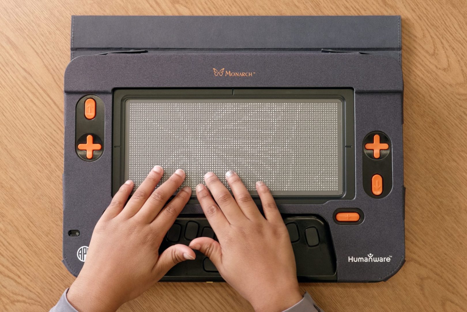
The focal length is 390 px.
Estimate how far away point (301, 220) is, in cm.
42.7
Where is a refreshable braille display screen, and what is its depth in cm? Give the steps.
Pixel: (239, 141)
Opposite edges: (125, 133), (342, 148)
Apparent span = sqrt((342 - 125)**2 + (148 - 133)**2) = 218 px
Real span ~ 24.1 cm
Depth = focal length * real span / apparent span = 390 * 24.1 / 218 = 43.1 cm
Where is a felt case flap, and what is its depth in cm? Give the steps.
Pixel: (236, 34)
Opposite edges: (73, 34), (399, 34)
Apparent span = 399 - 73 = 326 px
Real span ~ 38.3 cm
Depth = focal length * real span / apparent span = 390 * 38.3 / 326 = 45.8 cm
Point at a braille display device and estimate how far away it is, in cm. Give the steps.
Pixel: (245, 128)
Opposite edges: (65, 98), (401, 158)
Apparent span = sqrt((401 - 65)**2 + (158 - 98)**2) = 341 px
Real span ~ 37.9 cm
Depth = focal length * real span / apparent span = 390 * 37.9 / 341 = 43.3 cm
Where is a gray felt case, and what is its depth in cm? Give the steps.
Pixel: (273, 70)
Opposite edges: (65, 77), (401, 128)
Apparent span = sqrt((401 - 65)**2 + (128 - 77)**2) = 340 px
Real span ~ 37.8 cm
Depth = focal length * real span / apparent span = 390 * 37.8 / 340 = 43.4 cm
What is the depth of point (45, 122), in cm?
46.0
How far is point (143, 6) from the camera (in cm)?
46.9
